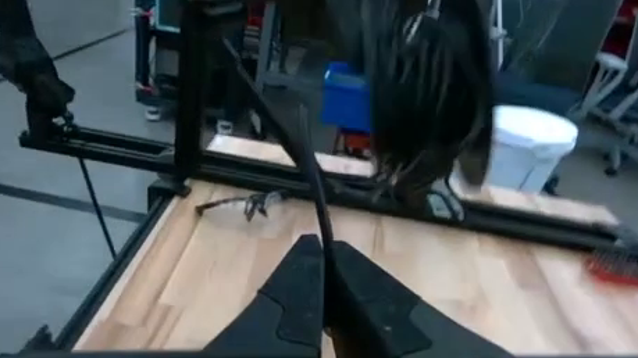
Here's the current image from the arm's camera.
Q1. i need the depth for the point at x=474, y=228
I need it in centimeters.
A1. 72.7

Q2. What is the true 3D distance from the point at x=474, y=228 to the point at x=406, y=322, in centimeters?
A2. 70.1

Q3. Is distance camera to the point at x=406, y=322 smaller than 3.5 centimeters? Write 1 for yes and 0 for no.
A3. 0

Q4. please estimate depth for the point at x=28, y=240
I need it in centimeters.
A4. 156.2

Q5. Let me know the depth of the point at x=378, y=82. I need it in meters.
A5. 0.139

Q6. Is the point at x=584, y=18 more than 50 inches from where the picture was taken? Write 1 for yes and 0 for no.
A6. 1

